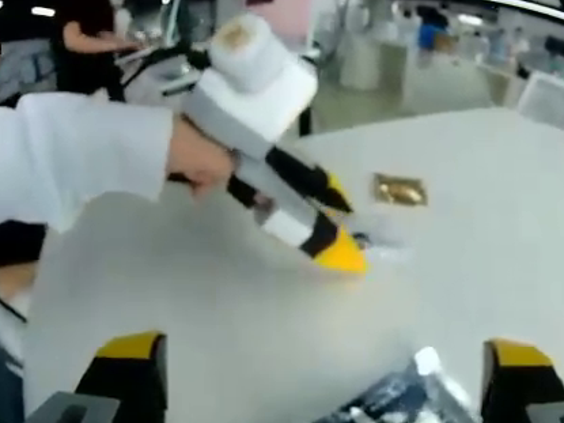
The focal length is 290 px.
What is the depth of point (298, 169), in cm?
24.5
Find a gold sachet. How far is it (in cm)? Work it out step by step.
Pixel: (400, 189)
Edges: (372, 186), (427, 195)
Apparent size = √((427 − 372)² + (195 − 186)²) = 56 px
Physical size ≈ 6.9 cm
Distance = focal length × physical size / apparent size = 290 × 6.9 / 56 = 35.7 cm
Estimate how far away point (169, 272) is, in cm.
23.0
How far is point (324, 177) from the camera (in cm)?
26.4
